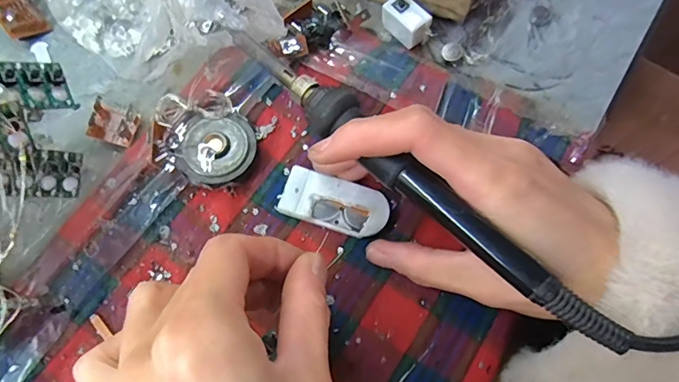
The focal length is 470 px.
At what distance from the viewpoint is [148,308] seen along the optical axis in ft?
0.502

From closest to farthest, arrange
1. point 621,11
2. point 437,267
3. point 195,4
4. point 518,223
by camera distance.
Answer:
point 518,223
point 437,267
point 195,4
point 621,11

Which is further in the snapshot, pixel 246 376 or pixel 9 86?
pixel 9 86

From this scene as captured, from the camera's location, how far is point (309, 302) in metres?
0.155

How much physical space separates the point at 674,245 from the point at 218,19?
0.693ft

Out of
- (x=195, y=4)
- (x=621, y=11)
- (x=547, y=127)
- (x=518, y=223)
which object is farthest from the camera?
(x=621, y=11)

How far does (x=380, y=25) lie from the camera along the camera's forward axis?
0.267m

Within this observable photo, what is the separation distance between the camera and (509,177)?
0.170 meters

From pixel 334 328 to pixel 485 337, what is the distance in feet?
0.220

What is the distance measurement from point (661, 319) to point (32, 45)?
320mm

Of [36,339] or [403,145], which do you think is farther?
[36,339]

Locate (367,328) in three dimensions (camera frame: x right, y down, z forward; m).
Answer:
(0.013, 0.062, 0.208)

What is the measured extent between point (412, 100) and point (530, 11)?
9.6 cm

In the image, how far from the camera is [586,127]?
0.251 m

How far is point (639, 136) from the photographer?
0.687 metres

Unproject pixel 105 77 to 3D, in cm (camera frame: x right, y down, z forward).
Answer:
(-12.7, -6.2, 25.1)

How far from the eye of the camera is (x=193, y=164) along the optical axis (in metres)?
0.220

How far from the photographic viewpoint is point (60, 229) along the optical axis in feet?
0.701

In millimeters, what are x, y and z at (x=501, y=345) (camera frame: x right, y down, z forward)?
(72, 69, 208)

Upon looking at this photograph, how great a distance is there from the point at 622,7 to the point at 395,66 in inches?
5.65

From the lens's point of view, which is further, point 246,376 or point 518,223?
point 518,223

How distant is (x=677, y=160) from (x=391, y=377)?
68.1cm

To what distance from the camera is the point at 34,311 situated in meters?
0.204
